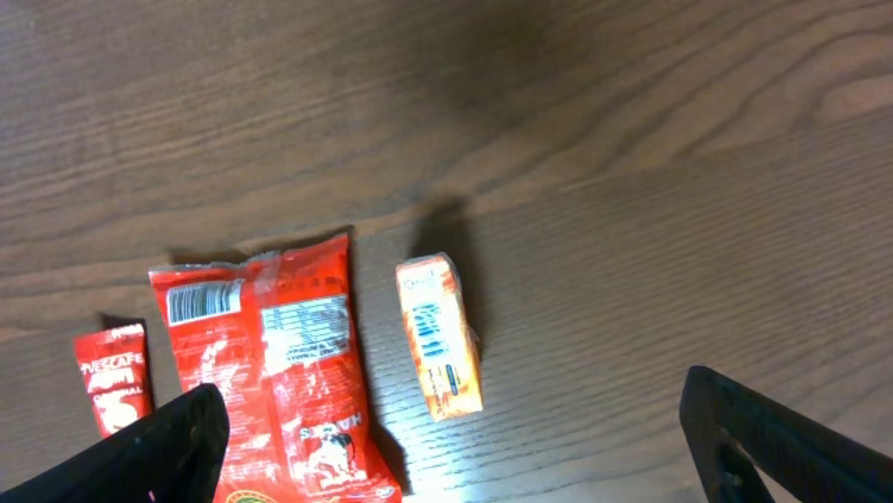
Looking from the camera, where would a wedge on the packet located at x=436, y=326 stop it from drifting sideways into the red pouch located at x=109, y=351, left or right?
left
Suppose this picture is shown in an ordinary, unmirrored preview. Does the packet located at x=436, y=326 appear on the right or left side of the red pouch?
right
